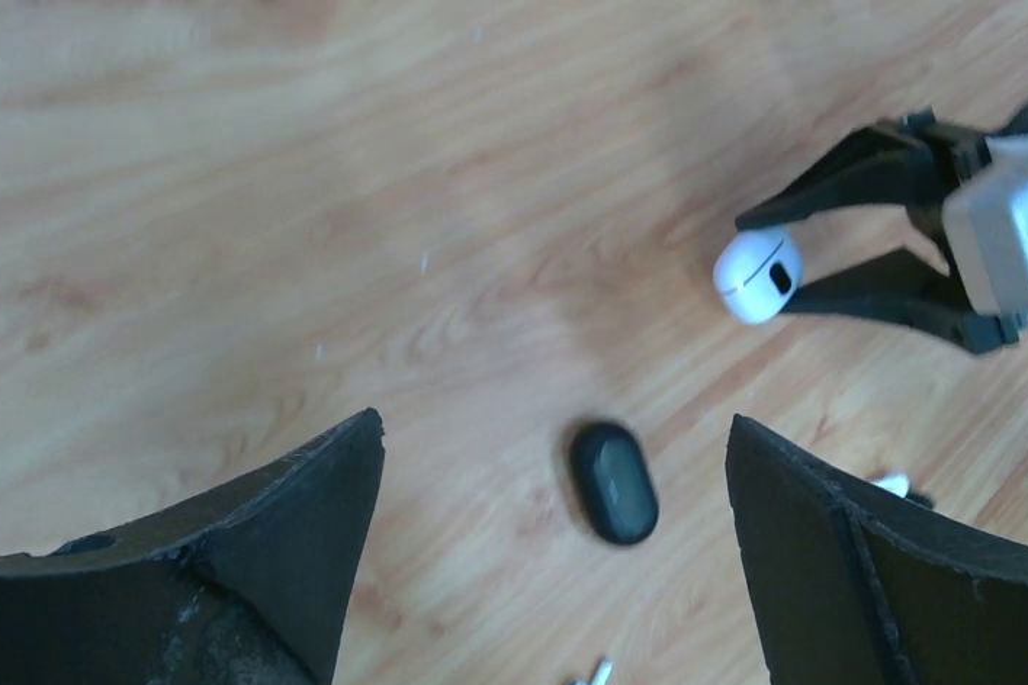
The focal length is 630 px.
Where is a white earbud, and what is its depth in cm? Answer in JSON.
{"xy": [758, 267], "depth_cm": 32.8}
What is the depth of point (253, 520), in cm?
8.4
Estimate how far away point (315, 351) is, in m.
0.282
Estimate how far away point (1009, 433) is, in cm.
47.7
